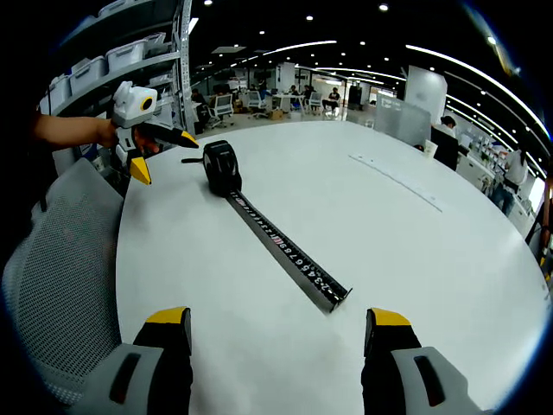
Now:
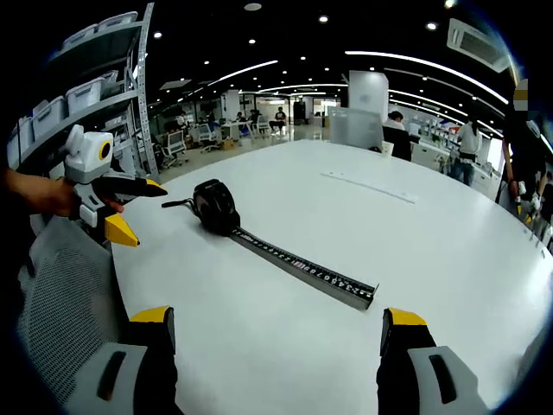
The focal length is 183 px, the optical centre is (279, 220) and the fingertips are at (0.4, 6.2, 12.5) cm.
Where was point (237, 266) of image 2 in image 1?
[220, 227]
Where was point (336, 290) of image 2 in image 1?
[304, 279]
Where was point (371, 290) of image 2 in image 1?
[342, 293]
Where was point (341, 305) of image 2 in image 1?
[304, 297]
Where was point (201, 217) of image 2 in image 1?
[207, 176]
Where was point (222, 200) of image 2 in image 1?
[223, 160]
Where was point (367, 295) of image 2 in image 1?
[335, 296]
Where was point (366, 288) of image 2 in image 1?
[337, 288]
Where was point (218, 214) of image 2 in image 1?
[218, 174]
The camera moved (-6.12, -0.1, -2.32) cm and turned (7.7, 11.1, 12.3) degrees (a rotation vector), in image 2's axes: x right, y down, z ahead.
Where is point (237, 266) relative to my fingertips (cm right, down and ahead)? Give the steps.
Match in image 1: (220, 227)
Lens distortion: small
Corrected for the turn = (220, 227) rotated by (-7.7, -11.1, -12.3) degrees = (182, 271)
Disparity in x = 182 − 237 = -55 px
Pixels from centre = 182 − 279 = -97 px
Depth = (focal length × move right − pixels from centre × move ahead) ÷ disparity = (183 × (-6.12) − (-97) × (-2.32)) ÷ (-55) = (-1119.96 − 225.04) ÷ (-55) = -1345 ÷ (-55) = 24.5 cm
Right of the camera ≈ -5.8 cm
Down from the camera ≈ 6.4 cm
Offset = (right, down, depth) − fingertips = (-5.8, 6.4, 24.5) − (0.4, 6.2, 12.5) = (-6.2, 0.2, 12.0) cm
Between the fingers? no
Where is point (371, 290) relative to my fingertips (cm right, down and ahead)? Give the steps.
Match in image 1: (342, 293)
Lens distortion: too large to triangulate
Depth ≈ 18.4 cm
Right of the camera ≈ 10.8 cm
Down from the camera ≈ 8.3 cm
Offset = (right, down, depth) − fingertips = (10.8, 8.3, 18.4) − (0.4, 6.2, 12.5) = (10.4, 2.1, 5.9) cm
Between the fingers? no
